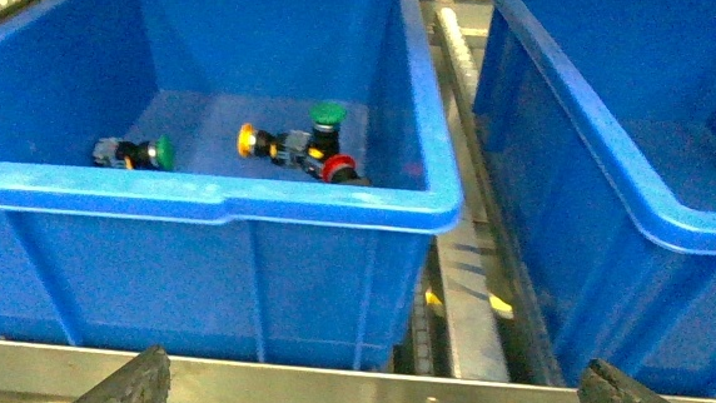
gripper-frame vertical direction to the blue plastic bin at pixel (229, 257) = down
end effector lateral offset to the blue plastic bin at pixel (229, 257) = left: 6.6cm
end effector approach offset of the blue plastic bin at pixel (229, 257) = 18.0cm
